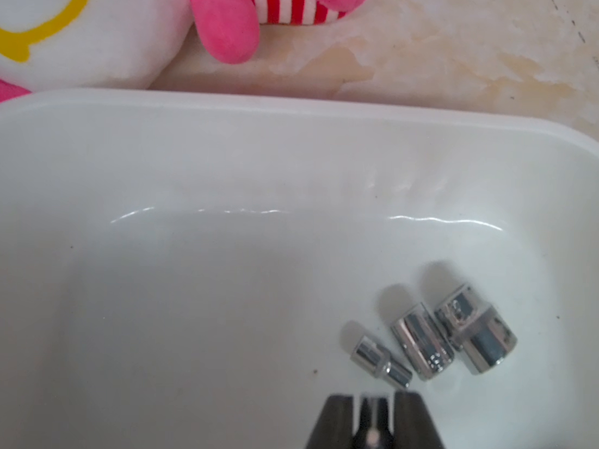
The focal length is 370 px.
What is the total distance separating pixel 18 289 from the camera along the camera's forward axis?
16.5cm

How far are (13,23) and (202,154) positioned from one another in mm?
80

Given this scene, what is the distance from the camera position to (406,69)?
20.3 centimetres

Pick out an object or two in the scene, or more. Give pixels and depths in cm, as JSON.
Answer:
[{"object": "white box", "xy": [295, 107], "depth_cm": 12.6}, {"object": "small shiny socket", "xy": [372, 440], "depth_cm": 7.9}]

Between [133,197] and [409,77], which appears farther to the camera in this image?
[409,77]

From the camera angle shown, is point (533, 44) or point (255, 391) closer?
point (255, 391)

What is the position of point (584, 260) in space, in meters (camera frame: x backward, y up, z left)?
(-0.136, -0.015, -0.120)

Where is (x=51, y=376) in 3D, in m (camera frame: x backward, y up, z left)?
(-0.170, -0.056, 0.095)

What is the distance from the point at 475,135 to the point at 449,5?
14.1 cm

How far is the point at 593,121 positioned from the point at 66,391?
0.943 feet

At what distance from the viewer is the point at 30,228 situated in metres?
0.163

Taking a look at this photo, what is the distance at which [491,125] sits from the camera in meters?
0.120

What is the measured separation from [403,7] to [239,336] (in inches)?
7.90

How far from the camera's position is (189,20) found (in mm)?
187

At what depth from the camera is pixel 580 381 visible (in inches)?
5.54

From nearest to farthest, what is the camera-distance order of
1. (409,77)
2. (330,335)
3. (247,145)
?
(247,145) < (330,335) < (409,77)

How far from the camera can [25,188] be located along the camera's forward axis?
15.3cm

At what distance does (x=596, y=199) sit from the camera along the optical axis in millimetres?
120
